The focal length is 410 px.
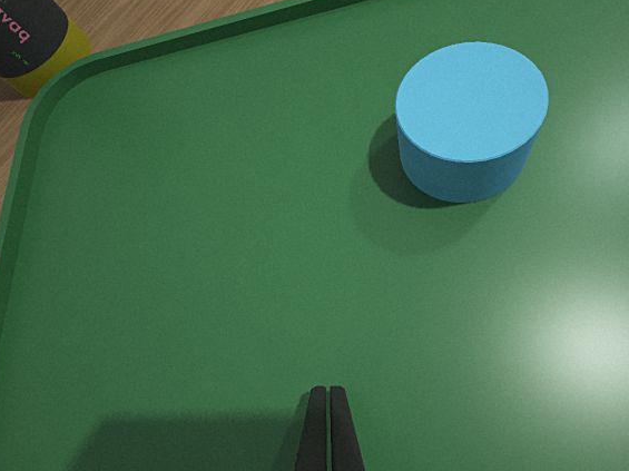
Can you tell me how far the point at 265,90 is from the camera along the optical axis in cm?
17.6

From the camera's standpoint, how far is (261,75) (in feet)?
0.591

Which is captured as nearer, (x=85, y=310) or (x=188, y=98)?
(x=85, y=310)

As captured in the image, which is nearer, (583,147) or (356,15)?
(583,147)

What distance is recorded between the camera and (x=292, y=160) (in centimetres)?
16.0

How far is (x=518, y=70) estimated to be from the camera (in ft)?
0.391

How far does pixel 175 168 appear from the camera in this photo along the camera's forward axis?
0.173 meters

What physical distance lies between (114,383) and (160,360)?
0.73 inches

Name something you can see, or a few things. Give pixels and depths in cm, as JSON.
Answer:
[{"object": "tray", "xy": [322, 262], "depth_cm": 14.2}, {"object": "cylinder", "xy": [469, 119], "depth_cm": 11.7}]

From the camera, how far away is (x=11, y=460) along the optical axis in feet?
0.472

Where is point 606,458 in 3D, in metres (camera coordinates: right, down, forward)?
(0.075, 0.057, 0.103)

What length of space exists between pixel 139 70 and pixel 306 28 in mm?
83

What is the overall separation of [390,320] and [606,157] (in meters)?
0.087

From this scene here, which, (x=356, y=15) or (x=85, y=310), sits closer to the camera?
(x=85, y=310)

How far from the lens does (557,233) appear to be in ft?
0.413

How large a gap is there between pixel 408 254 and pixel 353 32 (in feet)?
0.335

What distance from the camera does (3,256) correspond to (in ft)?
0.562

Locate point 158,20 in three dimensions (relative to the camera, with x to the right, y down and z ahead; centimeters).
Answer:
(-8.0, -11.0, 21.6)
